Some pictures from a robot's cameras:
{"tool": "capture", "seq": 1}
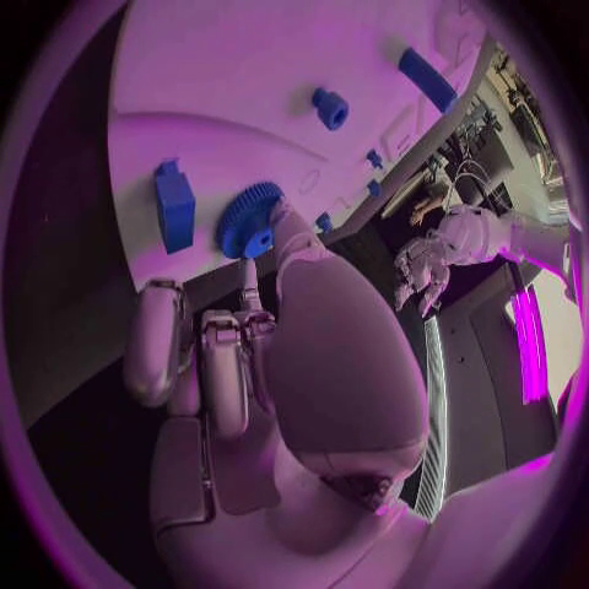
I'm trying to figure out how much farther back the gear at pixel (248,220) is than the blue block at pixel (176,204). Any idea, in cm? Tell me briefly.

Around 5.9 cm, I think.

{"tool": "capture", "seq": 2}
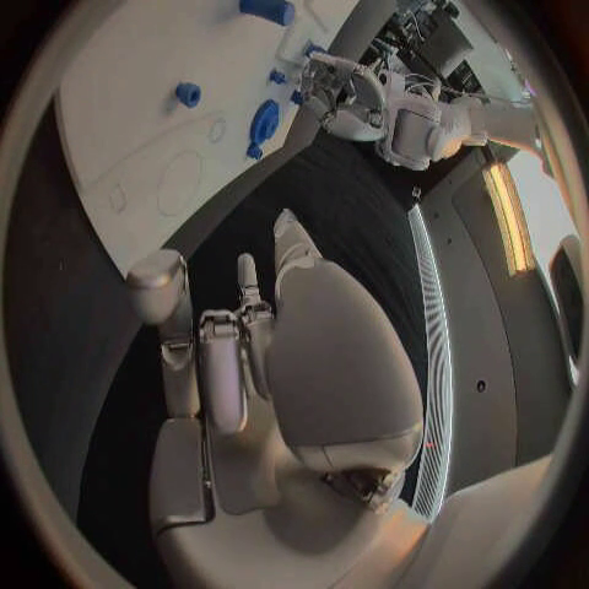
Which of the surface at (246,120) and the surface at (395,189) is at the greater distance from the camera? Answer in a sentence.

The surface at (395,189) is more distant.

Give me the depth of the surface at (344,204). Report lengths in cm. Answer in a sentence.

It's about 121.6 cm away.

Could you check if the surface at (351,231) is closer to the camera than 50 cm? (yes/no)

no

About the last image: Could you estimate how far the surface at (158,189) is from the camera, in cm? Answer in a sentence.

I'd estimate 11.2 cm.

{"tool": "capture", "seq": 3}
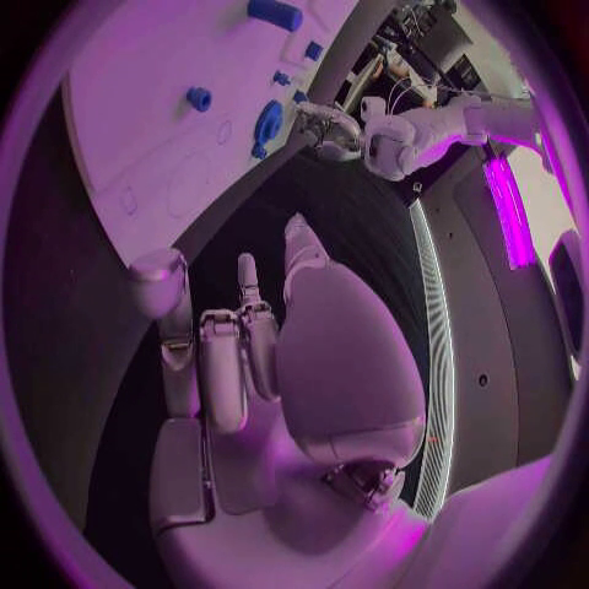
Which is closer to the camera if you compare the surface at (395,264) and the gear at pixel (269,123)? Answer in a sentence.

The gear at pixel (269,123) is in front.

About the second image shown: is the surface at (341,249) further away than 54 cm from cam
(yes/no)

yes

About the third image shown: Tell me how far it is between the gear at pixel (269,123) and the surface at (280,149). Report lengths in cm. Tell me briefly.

19.2 cm

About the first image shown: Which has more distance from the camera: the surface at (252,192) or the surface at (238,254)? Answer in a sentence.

The surface at (238,254) is further.

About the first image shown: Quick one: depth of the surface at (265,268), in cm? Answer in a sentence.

I'd say 28.2 cm.

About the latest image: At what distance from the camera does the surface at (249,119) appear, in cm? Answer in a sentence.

It's roughly 16.6 cm from the lens.

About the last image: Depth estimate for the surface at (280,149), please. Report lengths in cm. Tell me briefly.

Roughly 36.2 cm from the viewpoint.

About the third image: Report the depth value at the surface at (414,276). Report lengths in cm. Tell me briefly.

About 132.1 cm from the camera.

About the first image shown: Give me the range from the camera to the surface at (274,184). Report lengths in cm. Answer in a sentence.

That's 10.9 cm.

